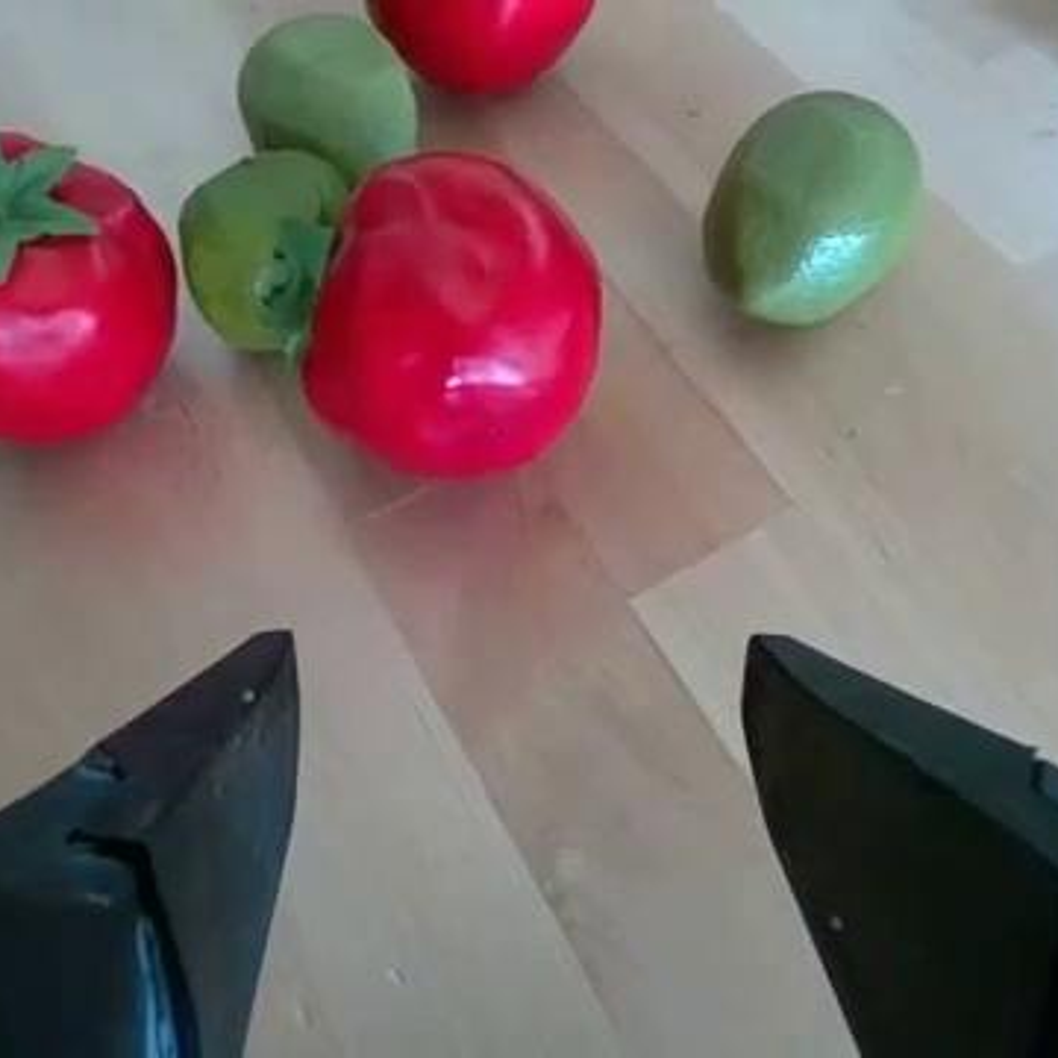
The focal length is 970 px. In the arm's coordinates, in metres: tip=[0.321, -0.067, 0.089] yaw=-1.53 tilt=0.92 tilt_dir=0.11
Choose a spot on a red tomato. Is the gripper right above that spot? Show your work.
Red tomato: pixel (454, 336)
Where the gripper would land: (536, 872)
Error right in the picture ≈ -0.010 m
Error up in the picture ≈ 0.088 m
Picture right, in the arm's axes = (cos(yaw), sin(yaw)) = (cos(-1.53), sin(-1.53)) = (0.041, -0.999)
Picture up, in the arm's axes = (-sin(yaw), cos(yaw)) = (0.999, 0.041)
Move = error right · picture right + error up · picture up = -0.010 · (0.041, -0.999) + 0.088 · (0.999, 0.041) = (0.088, 0.014) m
Target = tip + move = (0.321, -0.067) + (0.088, 0.014) = (0.409, -0.053) m
Length of the move = √(0.088² + 0.014²) = 0.089 m
Lined up (within 0.02 m)? 0.089 ≥ 0.02, so no
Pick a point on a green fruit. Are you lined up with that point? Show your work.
Green fruit: pixel (812, 210)
Where the gripper would land: (536, 872)
Error right in the picture ≈ 0.071 m
Error up in the picture ≈ 0.136 m
Picture right, in the arm's axes = (cos(yaw), sin(yaw)) = (cos(-1.53), sin(-1.53)) = (0.041, -0.999)
Picture up, in the arm's axes = (-sin(yaw), cos(yaw)) = (0.999, 0.041)
Move = error right · picture right + error up · picture up = 0.071 · (0.041, -0.999) + 0.136 · (0.999, 0.041) = (0.139, -0.065) m
Target = tip + move = (0.321, -0.067) + (0.139, -0.065) = (0.460, -0.132) m
Length of the move = √(0.139² + (-0.065)²) = 0.153 m
Lined up (within 0.02 m)? 0.153 ≥ 0.02, so no
